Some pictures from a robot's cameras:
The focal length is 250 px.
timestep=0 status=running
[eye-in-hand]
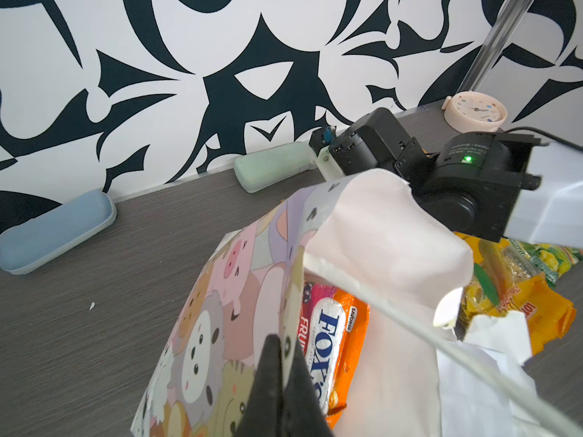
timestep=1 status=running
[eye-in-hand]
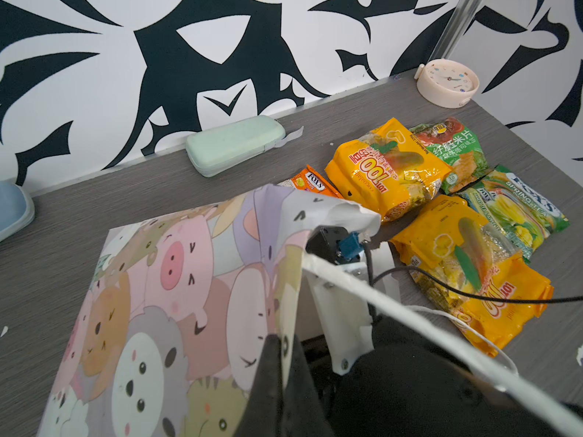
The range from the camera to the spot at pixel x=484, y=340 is 12.8 inches.
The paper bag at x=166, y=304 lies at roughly 6.4 inches from the camera.
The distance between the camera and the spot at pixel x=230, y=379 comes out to 4.4 inches.
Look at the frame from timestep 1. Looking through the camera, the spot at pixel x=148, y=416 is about 5.3 inches away.
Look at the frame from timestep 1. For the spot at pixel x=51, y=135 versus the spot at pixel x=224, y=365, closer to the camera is the spot at pixel x=224, y=365.
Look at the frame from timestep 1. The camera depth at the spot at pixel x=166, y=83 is 15.3 inches.
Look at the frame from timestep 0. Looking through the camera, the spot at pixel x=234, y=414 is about 3.8 inches away.
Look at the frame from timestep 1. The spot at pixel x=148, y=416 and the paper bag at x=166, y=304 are 2.2 inches apart.
